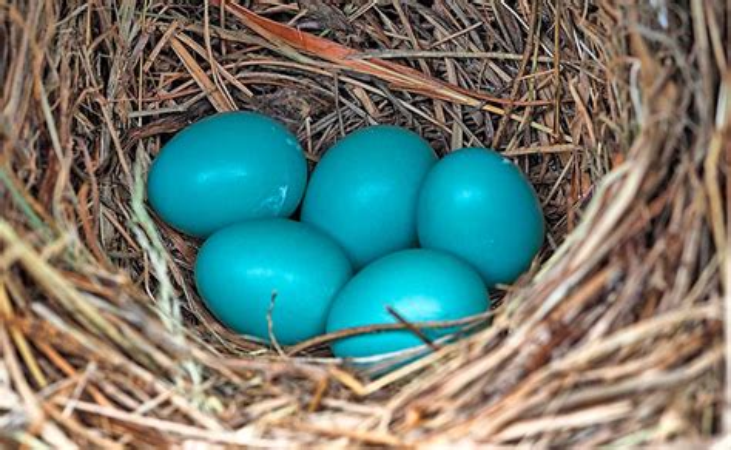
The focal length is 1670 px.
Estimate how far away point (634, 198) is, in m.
0.184
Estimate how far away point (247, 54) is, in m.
0.241
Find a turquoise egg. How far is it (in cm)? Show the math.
Pixel: (227, 173)
Edge pixels: (148, 191), (303, 156)
Apparent size = √((303 - 148)² + (191 - 156)²) = 159 px
Physical size ≈ 2.1 cm
Distance from the camera = focal length × physical size / apparent size = 1670 × 2.1 / 159 = 22.1 cm
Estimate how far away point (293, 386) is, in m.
0.195
